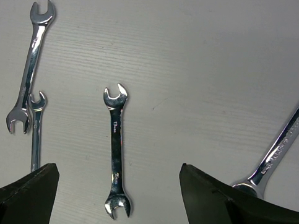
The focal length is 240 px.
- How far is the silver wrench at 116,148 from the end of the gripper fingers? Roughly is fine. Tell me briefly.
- Roughly 0.14m.
